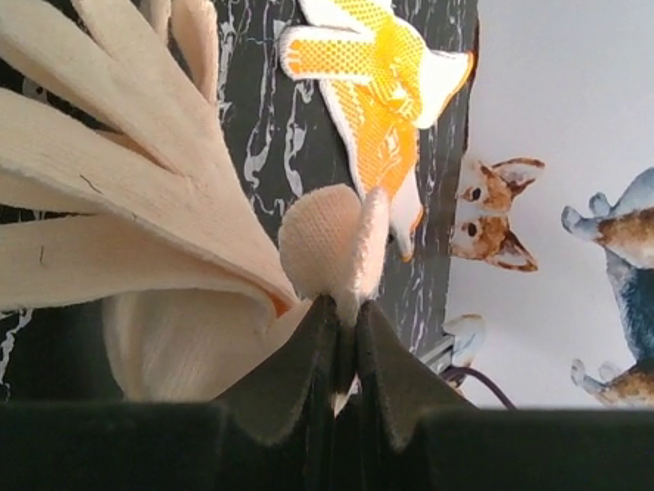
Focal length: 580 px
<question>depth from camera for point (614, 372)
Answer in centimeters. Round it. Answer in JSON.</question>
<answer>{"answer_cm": 69}</answer>
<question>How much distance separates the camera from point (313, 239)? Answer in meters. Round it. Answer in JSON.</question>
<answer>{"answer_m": 0.14}</answer>
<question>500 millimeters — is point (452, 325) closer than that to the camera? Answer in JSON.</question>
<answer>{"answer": false}</answer>
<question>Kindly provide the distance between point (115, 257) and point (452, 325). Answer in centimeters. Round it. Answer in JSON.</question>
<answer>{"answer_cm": 66}</answer>
